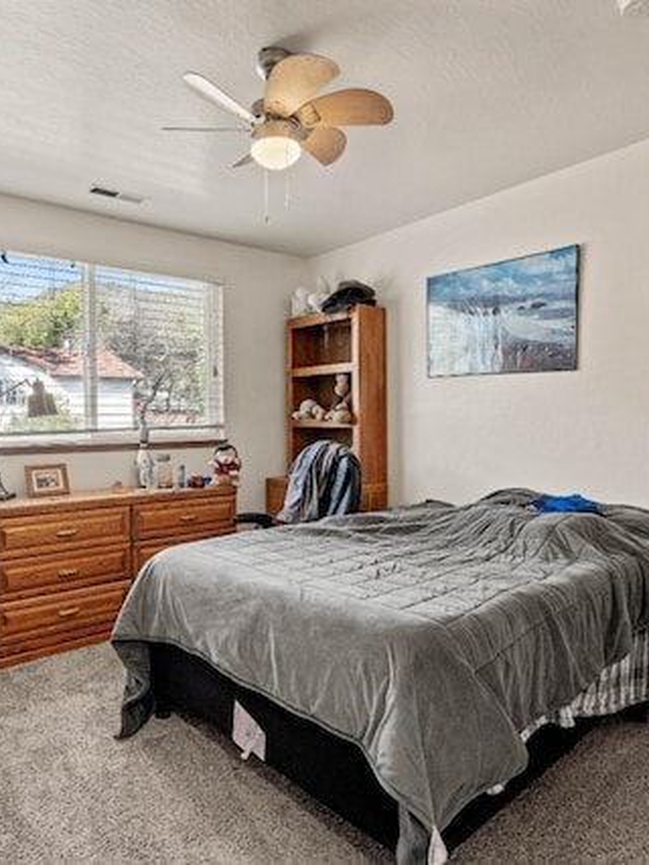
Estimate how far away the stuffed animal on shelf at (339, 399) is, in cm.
440.2
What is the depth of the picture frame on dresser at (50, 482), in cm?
365.8
